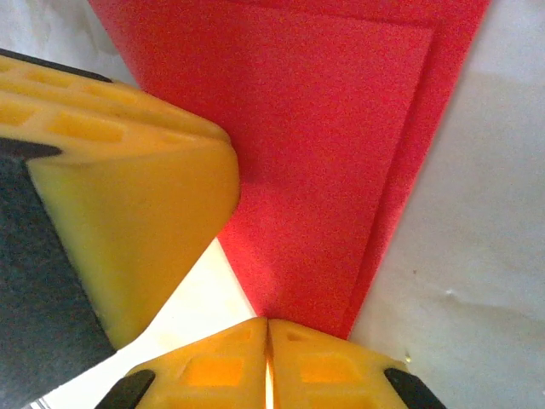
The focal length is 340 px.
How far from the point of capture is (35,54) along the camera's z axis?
0.396 ft

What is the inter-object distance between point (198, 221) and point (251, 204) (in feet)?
0.064

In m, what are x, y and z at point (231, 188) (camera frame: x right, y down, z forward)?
(-0.009, -0.004, 0.073)

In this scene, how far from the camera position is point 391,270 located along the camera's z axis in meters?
0.068

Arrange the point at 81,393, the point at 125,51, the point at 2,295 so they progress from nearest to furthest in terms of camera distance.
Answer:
the point at 2,295, the point at 125,51, the point at 81,393

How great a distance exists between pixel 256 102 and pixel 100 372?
172 millimetres

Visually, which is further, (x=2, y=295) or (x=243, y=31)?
(x=243, y=31)

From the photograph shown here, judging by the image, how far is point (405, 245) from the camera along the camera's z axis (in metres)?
0.065

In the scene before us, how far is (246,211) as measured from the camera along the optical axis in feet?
0.275

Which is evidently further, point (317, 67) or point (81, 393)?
point (81, 393)

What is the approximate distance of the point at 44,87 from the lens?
64mm

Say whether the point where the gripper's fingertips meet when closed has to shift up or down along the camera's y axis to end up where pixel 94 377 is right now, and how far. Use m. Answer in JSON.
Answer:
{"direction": "down", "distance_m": 0.057}

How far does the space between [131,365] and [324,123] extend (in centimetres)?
14.2

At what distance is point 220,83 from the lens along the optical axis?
77 millimetres

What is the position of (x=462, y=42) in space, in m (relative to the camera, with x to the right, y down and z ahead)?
(0.029, -0.025, 0.050)

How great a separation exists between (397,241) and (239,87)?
47 millimetres

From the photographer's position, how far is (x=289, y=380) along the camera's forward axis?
6.0cm

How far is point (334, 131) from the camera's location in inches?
2.56

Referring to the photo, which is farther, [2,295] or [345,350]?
[345,350]

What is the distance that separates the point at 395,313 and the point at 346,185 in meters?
0.029

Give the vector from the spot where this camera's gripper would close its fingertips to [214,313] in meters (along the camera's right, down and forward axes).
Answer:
(-0.019, -0.002, 0.012)

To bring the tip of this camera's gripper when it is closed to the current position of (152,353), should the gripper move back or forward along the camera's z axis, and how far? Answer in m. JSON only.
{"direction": "forward", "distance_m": 0.042}

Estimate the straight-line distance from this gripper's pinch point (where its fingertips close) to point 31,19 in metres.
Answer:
0.134

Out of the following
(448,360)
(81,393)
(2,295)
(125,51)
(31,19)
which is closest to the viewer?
(2,295)

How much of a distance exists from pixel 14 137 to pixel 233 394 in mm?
51

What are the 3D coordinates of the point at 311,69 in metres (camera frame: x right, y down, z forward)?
(0.007, -0.027, 0.064)

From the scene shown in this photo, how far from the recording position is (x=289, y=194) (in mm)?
75
